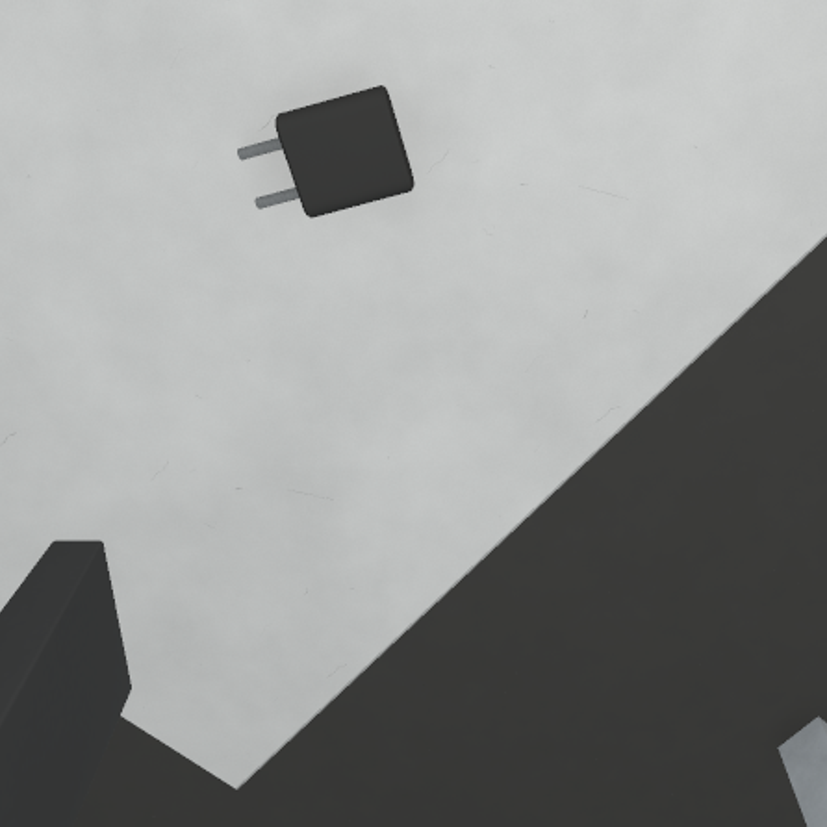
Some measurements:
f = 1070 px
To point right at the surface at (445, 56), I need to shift 0.9 inches left and 0.6 inches up.
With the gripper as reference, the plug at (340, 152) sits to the left.
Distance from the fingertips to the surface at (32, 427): 14.9 inches.
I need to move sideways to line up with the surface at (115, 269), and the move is 6.1 inches left.
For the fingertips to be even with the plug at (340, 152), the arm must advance 11.2 inches.
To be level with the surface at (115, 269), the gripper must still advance 11.7 inches.
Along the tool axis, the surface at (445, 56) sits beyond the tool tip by 11.9 inches.
